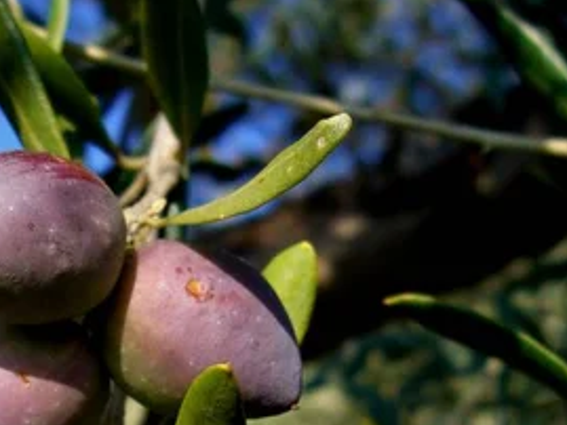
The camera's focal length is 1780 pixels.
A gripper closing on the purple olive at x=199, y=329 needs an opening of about 1.7 cm.
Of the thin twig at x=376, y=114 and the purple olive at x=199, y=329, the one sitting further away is the thin twig.
